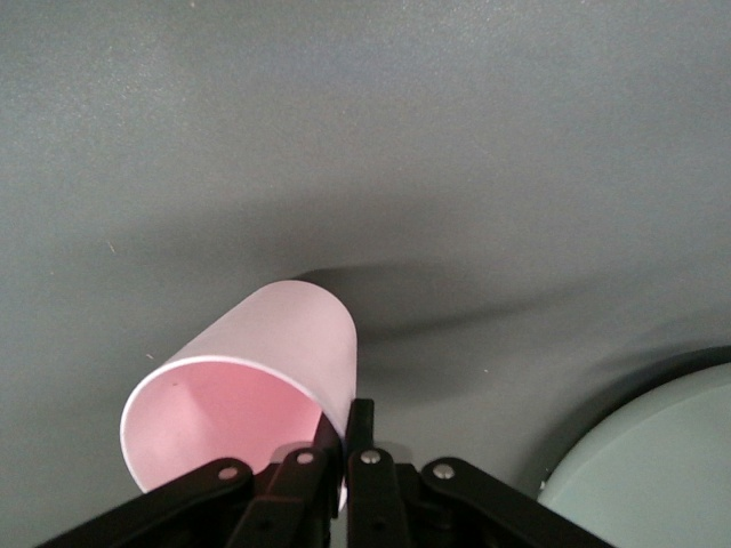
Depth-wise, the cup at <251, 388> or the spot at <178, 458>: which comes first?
the spot at <178, 458>
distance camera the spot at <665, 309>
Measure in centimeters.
21.3 centimeters
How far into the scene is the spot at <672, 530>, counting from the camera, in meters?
0.170 meters
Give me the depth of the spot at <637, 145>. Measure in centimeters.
18.6 centimeters
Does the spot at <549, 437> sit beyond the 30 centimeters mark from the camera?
no
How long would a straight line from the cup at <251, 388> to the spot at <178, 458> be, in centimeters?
4.4 centimeters
